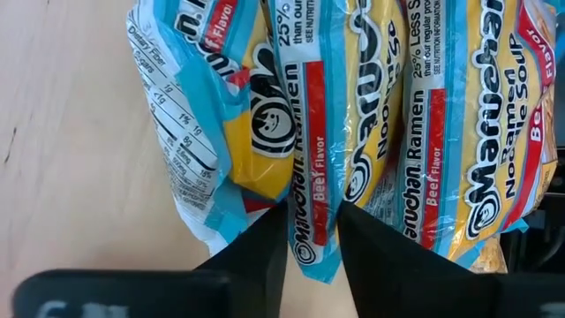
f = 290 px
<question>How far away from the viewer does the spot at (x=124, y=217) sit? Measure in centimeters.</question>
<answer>18.0 centimetres</answer>
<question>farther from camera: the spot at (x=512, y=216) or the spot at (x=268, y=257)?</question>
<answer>the spot at (x=512, y=216)</answer>
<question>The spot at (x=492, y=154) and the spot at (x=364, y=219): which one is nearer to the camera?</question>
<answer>the spot at (x=364, y=219)</answer>
